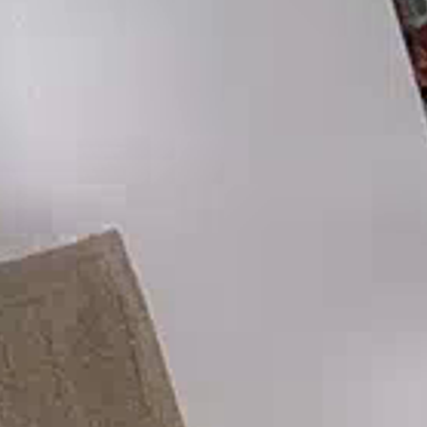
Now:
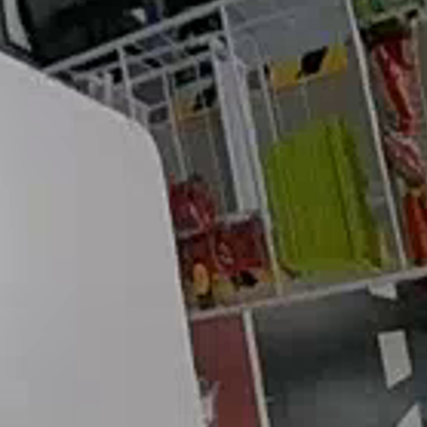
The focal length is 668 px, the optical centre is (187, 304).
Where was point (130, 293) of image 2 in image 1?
[342, 15]
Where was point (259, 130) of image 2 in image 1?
out of view
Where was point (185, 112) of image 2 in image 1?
out of view
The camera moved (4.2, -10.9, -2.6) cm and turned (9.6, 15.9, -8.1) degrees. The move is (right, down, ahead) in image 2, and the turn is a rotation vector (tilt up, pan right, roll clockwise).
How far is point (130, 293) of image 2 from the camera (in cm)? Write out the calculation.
Same point in image 1: (342, 15)
Lens distortion: small
Without the rotation = (342, 15) rotated by (-9.6, -15.9, 8.1) degrees = (179, 156)
Disparity in y = 156 - 293 = -137 px
Pixels from centre = 156 - 304 = -148 px
Depth = (focal length · move down - pixels from centre · move ahead) / disparity = (668 · (-10.9) - (-148) · (-2.6)) / (-137) = (-7281.2 - 384.8) / (-137) = -7666 / (-137) = 56.0 cm
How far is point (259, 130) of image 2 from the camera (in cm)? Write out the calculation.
Same point in image 1: out of view, so can't triangulate
Estimated depth ≈ 218.9 cm
